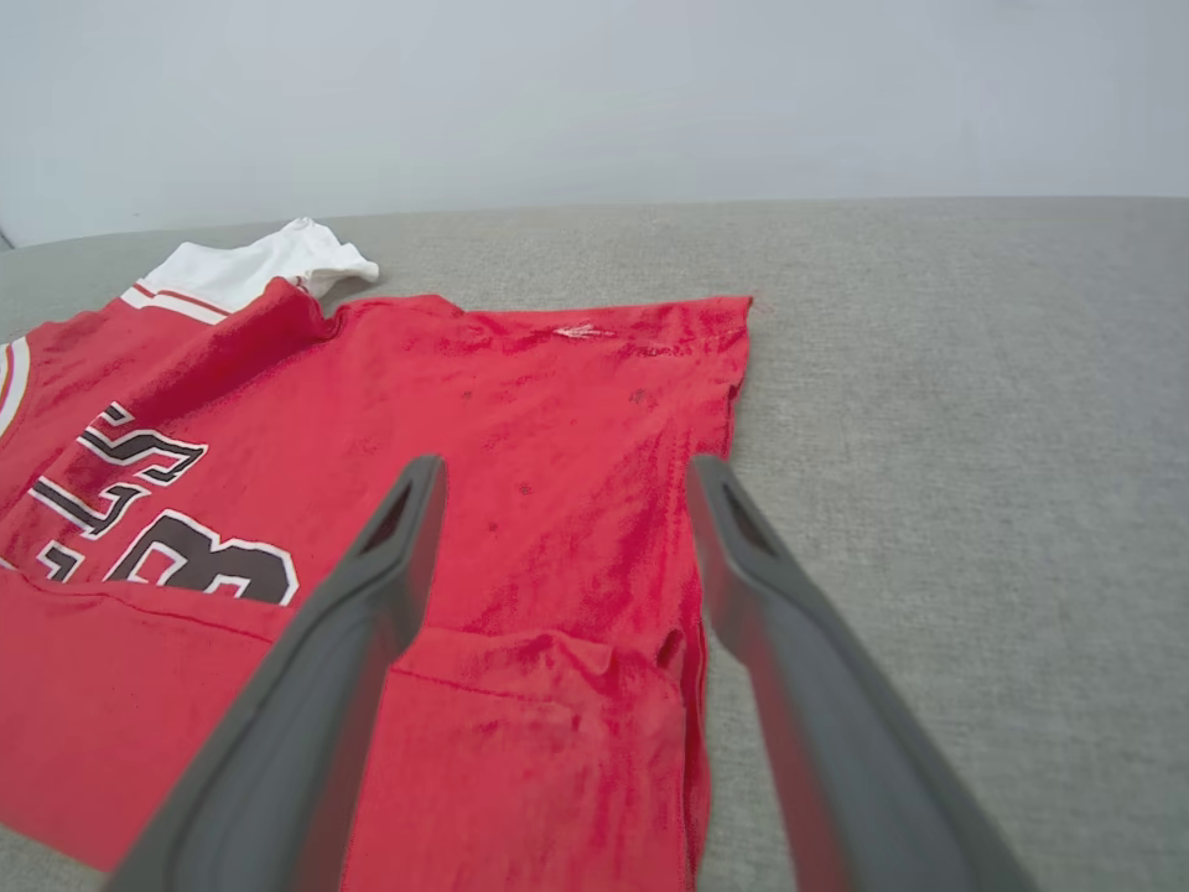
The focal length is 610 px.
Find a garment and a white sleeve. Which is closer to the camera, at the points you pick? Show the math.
Garment: at (197, 441), depth ≈ 26.7 cm
White sleeve: at (219, 276), depth ≈ 36.8 cm
Compare the depths: 26.7 < 36.8
Closer: garment
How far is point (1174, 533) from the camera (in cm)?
18.0
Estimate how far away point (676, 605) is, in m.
0.180
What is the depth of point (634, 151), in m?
0.563
